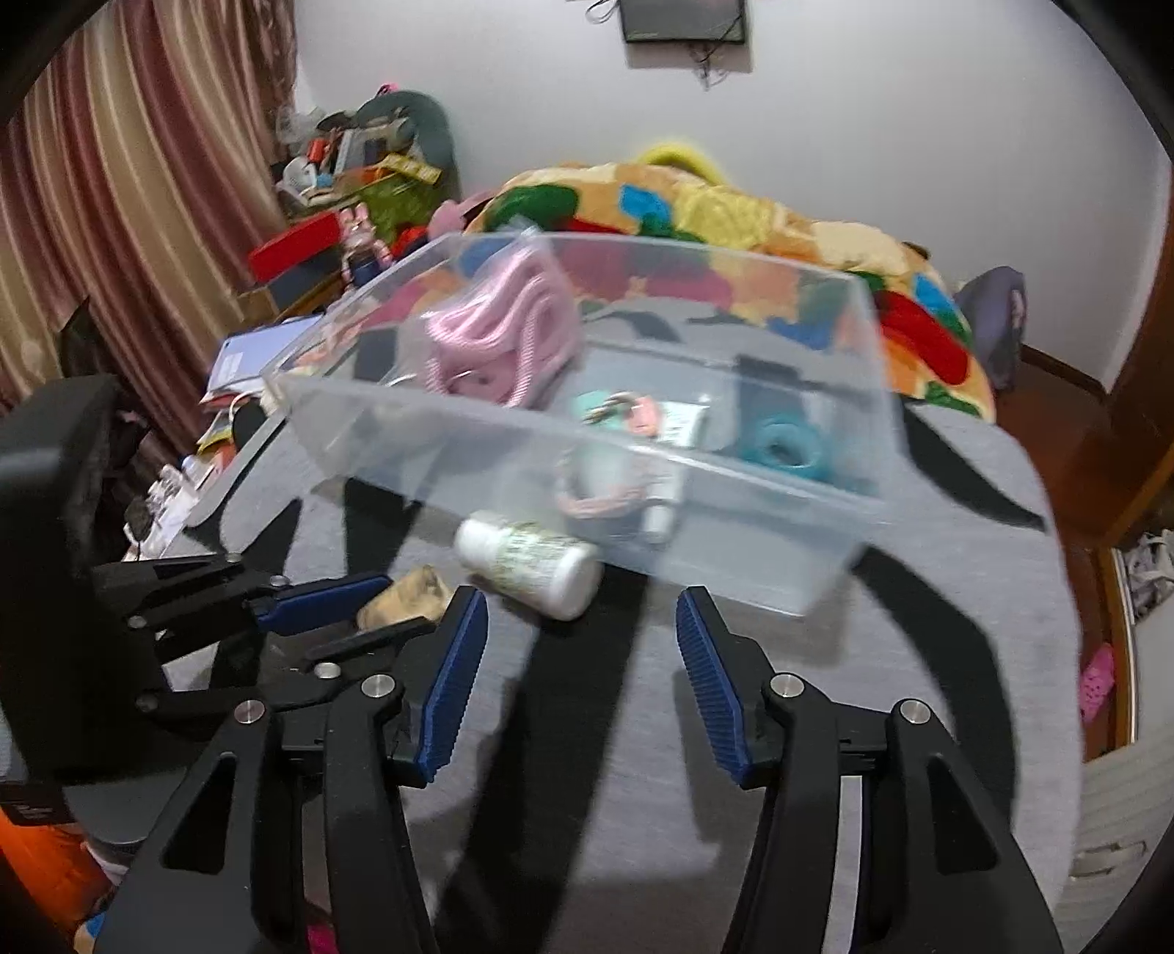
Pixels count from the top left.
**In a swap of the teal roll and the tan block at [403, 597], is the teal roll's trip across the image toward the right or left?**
left

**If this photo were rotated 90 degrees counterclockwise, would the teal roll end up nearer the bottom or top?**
top

